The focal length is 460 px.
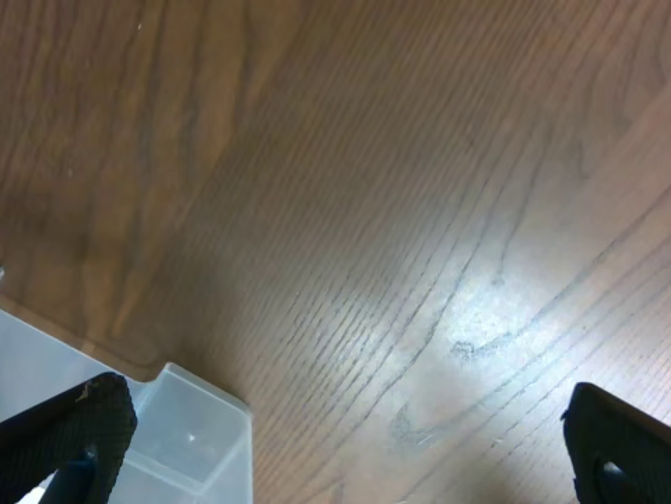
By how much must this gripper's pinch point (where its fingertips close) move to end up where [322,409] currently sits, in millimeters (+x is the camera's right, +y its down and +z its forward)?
(-10, 69, 205)

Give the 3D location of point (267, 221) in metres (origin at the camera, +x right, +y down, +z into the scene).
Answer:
(-0.038, -0.017, 0.254)

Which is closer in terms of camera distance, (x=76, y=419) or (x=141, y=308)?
(x=76, y=419)

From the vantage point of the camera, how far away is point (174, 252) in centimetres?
25.6

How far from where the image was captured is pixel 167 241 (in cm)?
25.4

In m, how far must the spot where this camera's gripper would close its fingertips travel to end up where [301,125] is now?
0.175

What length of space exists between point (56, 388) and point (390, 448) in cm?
21.9

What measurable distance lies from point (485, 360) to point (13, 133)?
299mm

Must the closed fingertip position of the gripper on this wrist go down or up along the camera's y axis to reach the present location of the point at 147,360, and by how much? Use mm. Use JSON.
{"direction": "down", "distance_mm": 32}

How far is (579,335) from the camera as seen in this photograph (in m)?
0.293

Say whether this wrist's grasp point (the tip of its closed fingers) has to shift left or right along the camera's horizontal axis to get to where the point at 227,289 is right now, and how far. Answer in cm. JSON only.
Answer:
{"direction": "left", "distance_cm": 6.4}

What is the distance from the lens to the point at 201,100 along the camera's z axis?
0.230 m

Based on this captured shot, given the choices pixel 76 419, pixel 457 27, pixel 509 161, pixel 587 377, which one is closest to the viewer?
pixel 76 419

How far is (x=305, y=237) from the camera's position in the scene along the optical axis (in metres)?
0.258

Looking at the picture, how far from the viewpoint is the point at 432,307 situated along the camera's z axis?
27.9cm

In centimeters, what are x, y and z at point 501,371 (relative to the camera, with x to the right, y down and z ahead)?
(11.0, 7.9, 29.9)

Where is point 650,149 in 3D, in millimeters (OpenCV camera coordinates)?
(180, -59, 254)

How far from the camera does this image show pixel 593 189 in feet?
0.853

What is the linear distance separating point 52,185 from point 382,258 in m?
0.182

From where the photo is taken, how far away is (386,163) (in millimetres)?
247

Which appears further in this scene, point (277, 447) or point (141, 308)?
point (277, 447)

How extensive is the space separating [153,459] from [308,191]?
0.681ft

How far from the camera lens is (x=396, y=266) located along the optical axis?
268 millimetres

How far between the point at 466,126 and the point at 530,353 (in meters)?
0.155

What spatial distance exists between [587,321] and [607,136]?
117 mm

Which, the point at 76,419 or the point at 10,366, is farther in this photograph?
the point at 10,366

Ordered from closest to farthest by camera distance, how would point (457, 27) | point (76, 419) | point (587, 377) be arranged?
point (76, 419) → point (457, 27) → point (587, 377)
